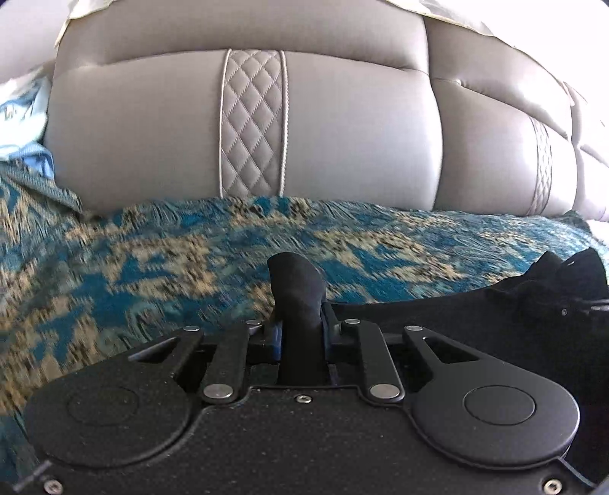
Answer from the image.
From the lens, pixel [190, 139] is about 32.7 centimetres away.
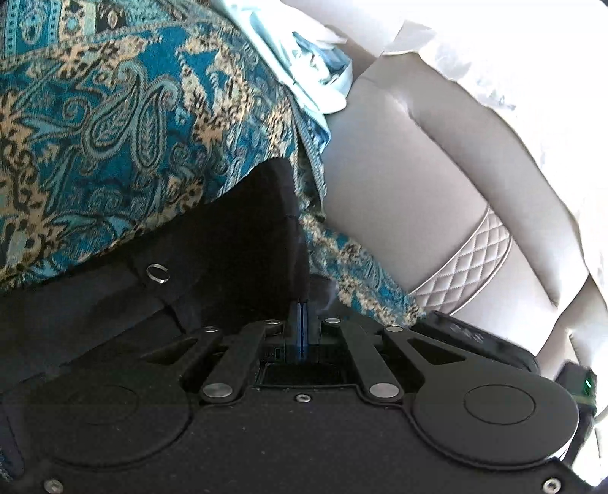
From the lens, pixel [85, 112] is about 11.7 centimetres away.
